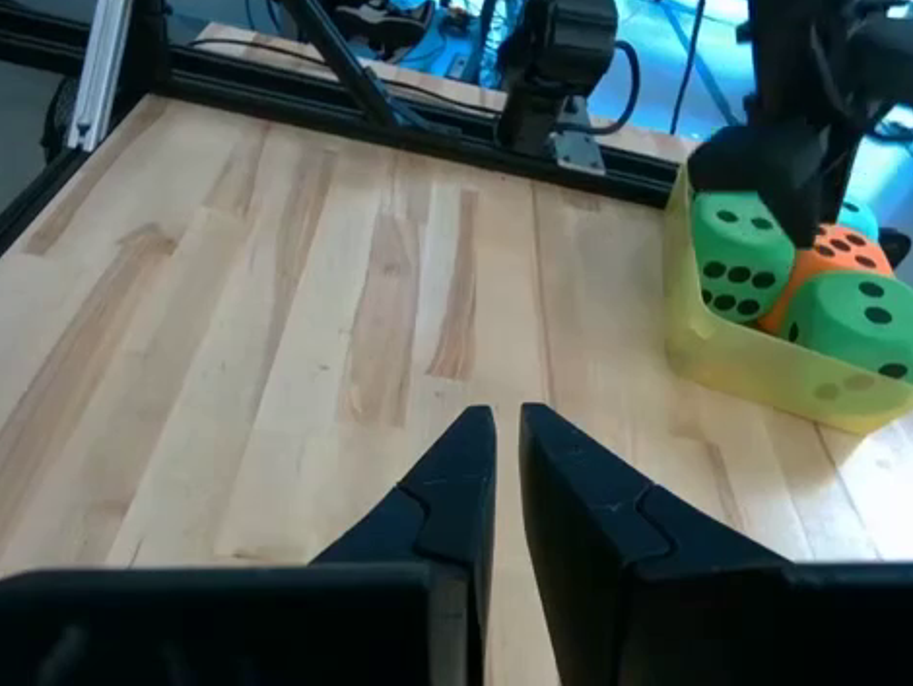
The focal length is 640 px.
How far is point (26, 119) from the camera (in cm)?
188.7
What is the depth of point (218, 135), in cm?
56.4
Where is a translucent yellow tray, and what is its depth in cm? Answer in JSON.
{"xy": [741, 362], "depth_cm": 45.3}
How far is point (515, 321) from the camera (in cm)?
48.2
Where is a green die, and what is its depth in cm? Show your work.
Pixel: (744, 249)
Edge pixels: (696, 257), (793, 257)
Apparent span = 793 − 696 = 97 px
Actual span ≈ 7.2 cm
Distance from the camera = focal length × actual span ÷ apparent span = 640 × 7.2 ÷ 97 = 47.5 cm
